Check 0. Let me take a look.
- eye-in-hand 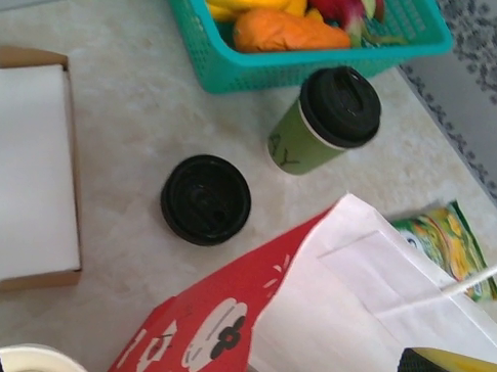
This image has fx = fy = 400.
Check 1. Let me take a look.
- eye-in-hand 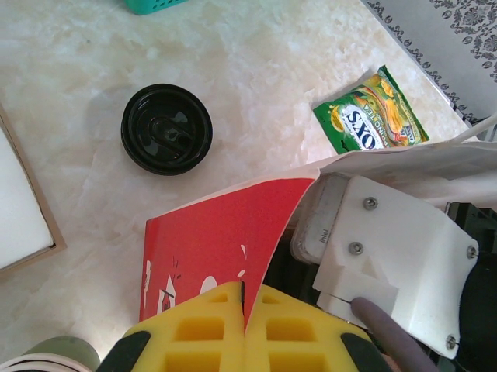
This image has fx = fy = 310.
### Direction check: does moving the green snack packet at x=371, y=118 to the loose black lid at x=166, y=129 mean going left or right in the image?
left

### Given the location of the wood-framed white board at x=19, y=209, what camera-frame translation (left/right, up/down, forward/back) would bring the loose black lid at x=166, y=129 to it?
0.092 metres to the left, then 0.078 metres down, then 0.085 metres back

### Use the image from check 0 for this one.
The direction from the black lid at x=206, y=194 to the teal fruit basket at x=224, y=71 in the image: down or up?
up

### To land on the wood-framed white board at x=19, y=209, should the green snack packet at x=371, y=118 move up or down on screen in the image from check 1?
down

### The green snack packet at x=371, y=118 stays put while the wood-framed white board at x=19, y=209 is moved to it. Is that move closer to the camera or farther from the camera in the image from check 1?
farther

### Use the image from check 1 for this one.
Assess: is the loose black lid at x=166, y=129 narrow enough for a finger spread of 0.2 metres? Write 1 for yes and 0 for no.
1

